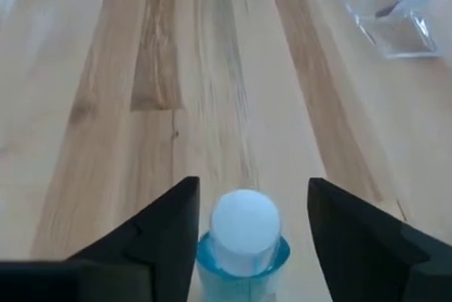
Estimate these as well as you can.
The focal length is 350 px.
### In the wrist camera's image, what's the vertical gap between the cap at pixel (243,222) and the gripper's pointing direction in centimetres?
down: 1.0

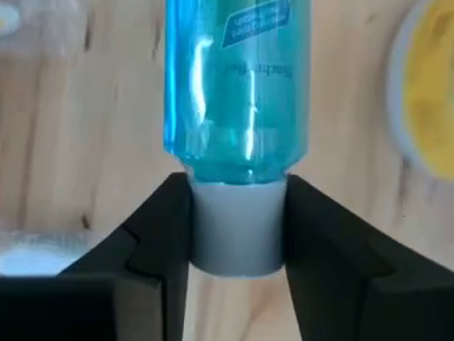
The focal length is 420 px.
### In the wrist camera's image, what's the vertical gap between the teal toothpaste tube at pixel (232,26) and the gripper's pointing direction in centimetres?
up: 4.3

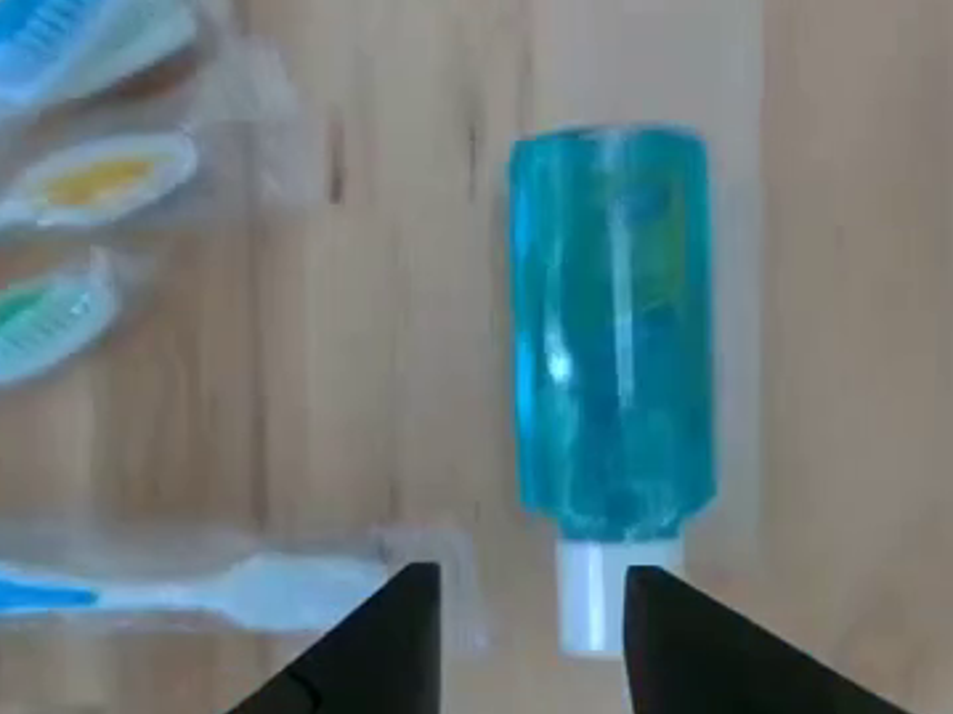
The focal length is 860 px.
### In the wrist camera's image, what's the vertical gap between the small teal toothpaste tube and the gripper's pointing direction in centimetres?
up: 2.4

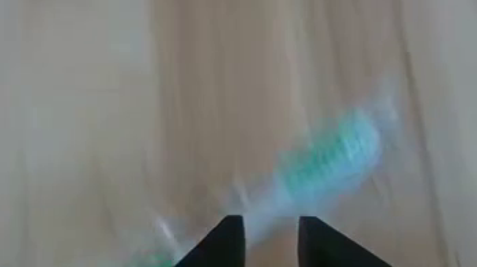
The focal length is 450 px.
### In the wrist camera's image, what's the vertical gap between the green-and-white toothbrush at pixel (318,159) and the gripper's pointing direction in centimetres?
up: 0.9

